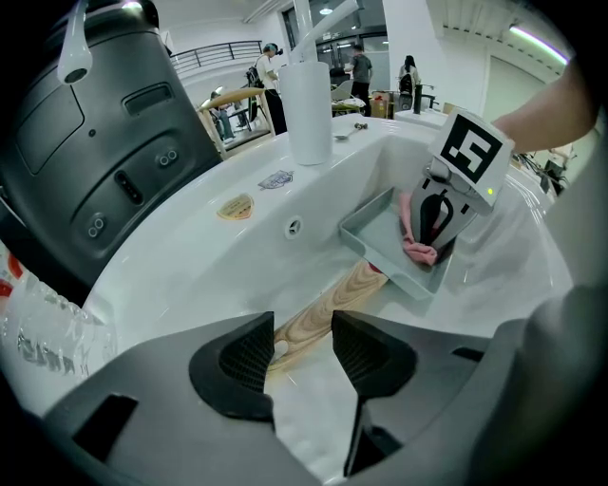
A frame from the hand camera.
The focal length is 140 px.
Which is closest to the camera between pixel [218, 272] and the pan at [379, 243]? pixel [218, 272]
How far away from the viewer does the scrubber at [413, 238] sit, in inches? 7.9 inches
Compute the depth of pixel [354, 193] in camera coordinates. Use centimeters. 21.8 centimeters
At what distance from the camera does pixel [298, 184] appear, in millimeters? 146 millimeters
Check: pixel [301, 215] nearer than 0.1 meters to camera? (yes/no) no
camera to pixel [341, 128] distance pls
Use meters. 0.246 meters
